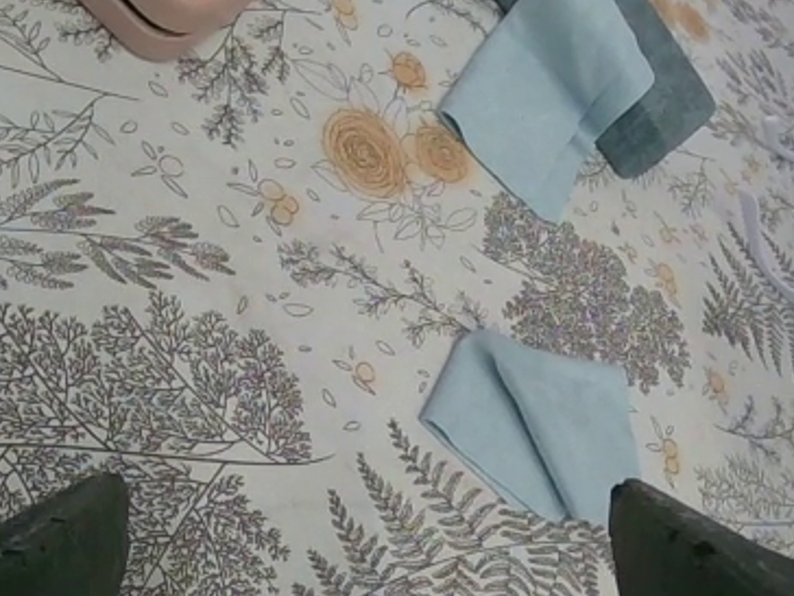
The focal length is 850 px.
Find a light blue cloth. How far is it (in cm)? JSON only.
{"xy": [561, 66], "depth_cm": 40.8}
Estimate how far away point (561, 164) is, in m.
0.40
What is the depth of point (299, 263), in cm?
29.7
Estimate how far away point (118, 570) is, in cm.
14.5
